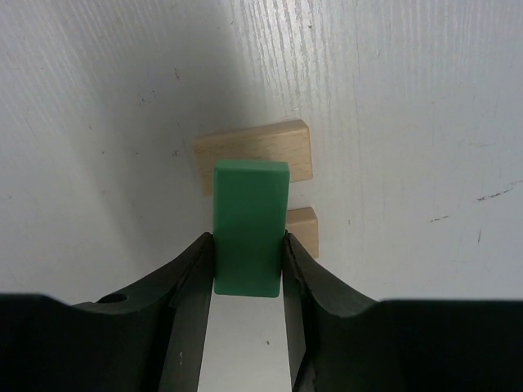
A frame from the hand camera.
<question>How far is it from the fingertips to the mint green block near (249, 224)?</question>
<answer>17 mm</answer>
